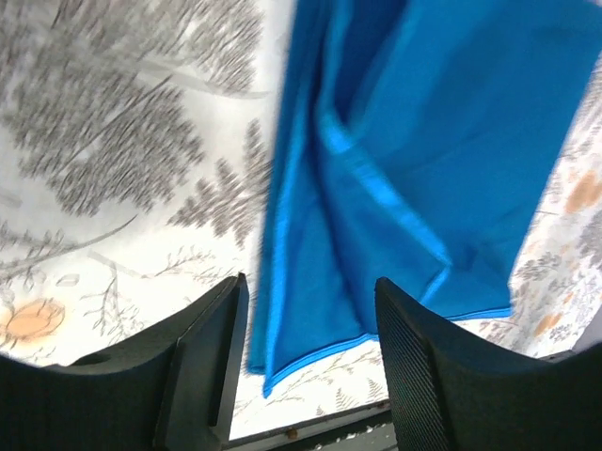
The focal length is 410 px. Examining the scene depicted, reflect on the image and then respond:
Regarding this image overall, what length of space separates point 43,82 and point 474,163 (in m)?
0.234

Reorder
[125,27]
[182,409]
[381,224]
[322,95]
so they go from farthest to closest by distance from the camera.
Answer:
1. [381,224]
2. [322,95]
3. [125,27]
4. [182,409]

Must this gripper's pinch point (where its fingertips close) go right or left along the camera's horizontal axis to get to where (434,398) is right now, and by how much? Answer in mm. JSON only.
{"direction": "right", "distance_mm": 23}

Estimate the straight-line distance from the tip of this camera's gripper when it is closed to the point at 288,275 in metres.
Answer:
0.062

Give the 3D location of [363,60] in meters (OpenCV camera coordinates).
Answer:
(0.028, -0.074, 0.180)

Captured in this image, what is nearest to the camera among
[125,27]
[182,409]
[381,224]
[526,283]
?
[182,409]

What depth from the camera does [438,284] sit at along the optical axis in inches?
10.06

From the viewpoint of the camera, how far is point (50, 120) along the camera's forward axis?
0.131 metres

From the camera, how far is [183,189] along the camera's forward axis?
16.6 centimetres

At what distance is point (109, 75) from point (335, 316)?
0.177m

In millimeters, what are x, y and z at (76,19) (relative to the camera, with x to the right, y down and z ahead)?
(-67, -62, 123)

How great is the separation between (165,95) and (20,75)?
42 mm

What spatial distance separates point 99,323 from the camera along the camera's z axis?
17.4cm

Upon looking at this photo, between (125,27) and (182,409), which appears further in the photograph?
(125,27)

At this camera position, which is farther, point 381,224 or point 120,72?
point 381,224

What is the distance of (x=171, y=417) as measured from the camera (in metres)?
0.075

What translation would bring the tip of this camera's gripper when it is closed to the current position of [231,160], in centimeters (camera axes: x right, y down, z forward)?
(-3.2, -4.8, 2.3)

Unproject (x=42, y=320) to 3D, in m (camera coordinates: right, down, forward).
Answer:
(-0.101, 0.037, 0.160)

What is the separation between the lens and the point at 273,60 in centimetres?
16.2

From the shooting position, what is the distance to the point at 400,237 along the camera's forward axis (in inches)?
8.78

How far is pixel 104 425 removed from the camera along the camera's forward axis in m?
0.056

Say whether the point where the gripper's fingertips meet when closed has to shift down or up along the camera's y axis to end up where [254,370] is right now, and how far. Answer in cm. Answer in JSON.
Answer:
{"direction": "down", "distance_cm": 6.6}

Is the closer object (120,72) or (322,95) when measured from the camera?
(120,72)

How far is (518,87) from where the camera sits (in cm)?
24.7

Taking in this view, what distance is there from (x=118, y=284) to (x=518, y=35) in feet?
0.818

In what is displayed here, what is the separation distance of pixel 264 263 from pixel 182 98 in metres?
0.090

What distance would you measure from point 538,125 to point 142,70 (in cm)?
25.5
